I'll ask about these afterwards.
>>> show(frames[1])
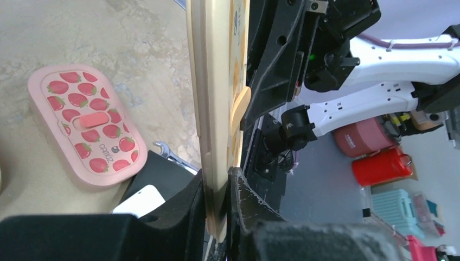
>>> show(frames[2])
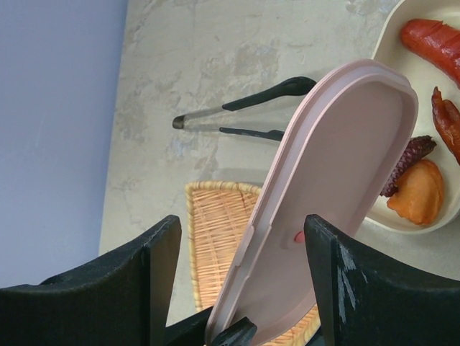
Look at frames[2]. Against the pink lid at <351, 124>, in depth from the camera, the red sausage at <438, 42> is farther.
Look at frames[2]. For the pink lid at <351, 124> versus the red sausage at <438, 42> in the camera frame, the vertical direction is down.
